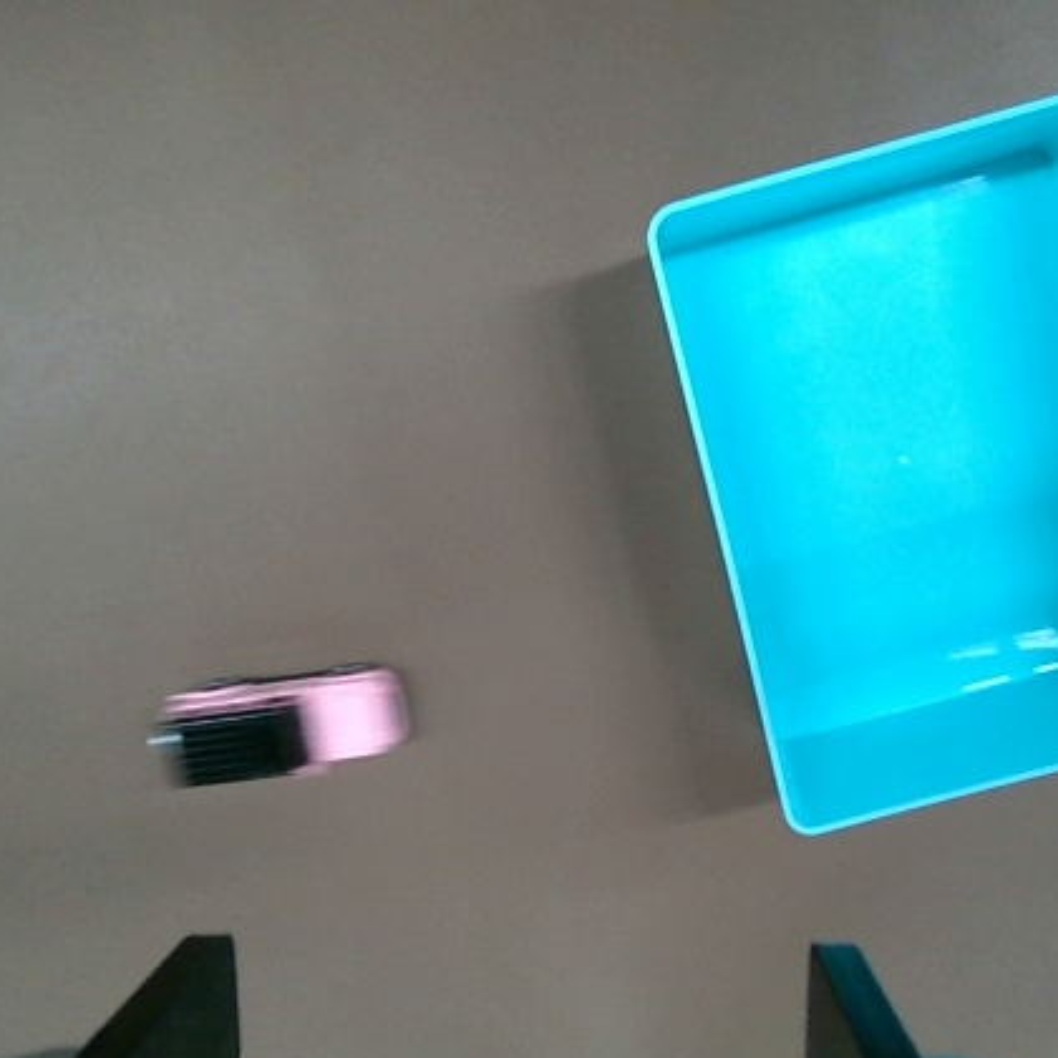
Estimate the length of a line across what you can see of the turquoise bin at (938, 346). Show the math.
Actual size ≈ 32.2 cm
Opposite edges: (905, 140), (1056, 769)
Size in pixels = √((1056 − 905)² + (769 − 140)²) = 647 px
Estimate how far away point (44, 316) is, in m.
0.539
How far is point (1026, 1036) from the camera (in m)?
0.661
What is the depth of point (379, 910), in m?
0.631
